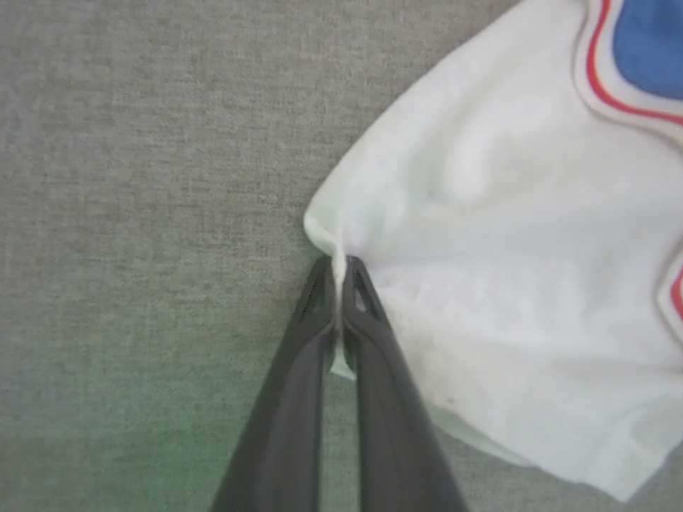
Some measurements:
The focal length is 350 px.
In this image, which is closer: pixel x=585, y=343 or pixel x=159, y=171?
Answer:
pixel x=159, y=171
Does the gap between the lens and pixel x=143, y=416 exceed 7 cm? True or false?
Answer:
True
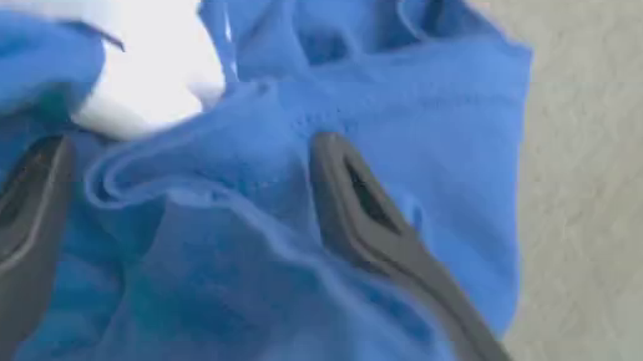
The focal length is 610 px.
In this image, which is closer: pixel x=29, y=156 or pixel x=329, y=40?
Answer:
pixel x=29, y=156
Does the gap between the lens and pixel x=333, y=169 exceed 20 cm? True or false?
Answer:
False
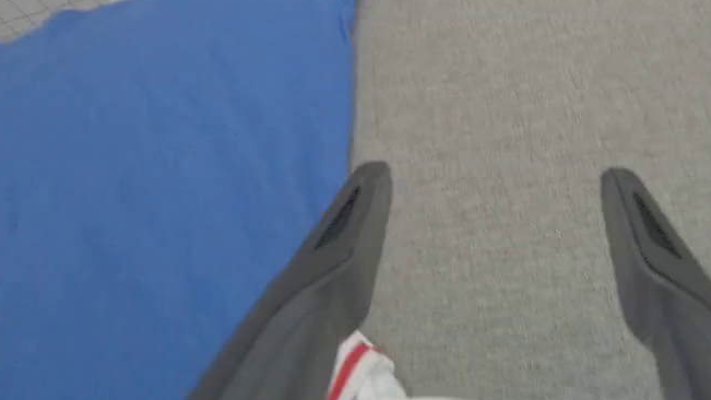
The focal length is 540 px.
In this image, which is closer: pixel x=27, y=122 or pixel x=316, y=124?
Answer:
pixel x=316, y=124
Does the gap between the lens and pixel x=97, y=62 exceed 19 cm? True or false?
Answer:
True
